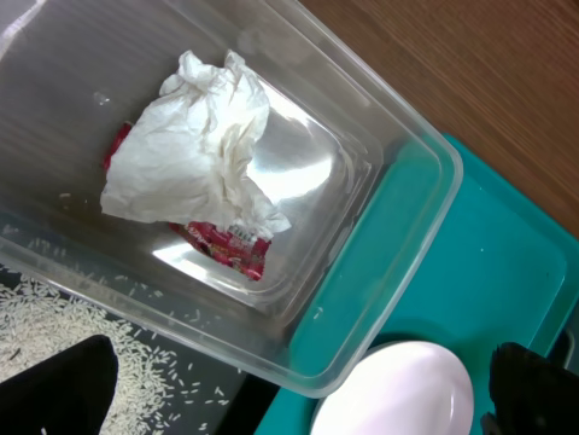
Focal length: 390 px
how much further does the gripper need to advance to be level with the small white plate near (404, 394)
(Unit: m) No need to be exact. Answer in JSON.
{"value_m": 0.21}

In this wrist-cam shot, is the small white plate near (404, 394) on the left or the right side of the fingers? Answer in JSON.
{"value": "right"}

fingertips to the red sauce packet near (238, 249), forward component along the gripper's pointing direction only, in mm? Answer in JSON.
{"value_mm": 168}

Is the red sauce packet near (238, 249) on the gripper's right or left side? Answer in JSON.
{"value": "left"}

